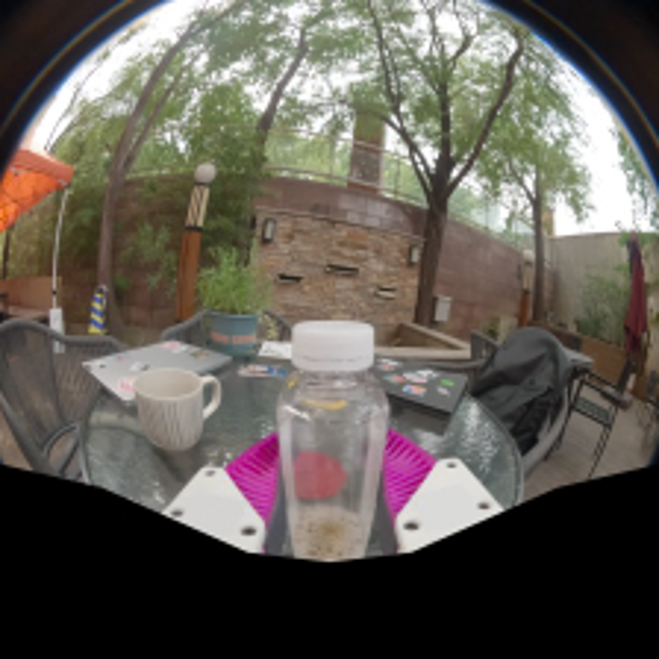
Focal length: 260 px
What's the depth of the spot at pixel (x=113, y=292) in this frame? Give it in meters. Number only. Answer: 2.400
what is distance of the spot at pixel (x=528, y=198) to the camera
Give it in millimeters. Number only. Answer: 3769
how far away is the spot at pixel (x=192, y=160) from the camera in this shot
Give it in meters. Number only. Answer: 2.395
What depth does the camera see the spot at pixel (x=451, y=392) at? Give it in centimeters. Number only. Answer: 52.9
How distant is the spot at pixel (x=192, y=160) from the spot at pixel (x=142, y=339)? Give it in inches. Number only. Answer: 95.5
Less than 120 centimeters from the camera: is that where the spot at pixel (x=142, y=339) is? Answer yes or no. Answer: No
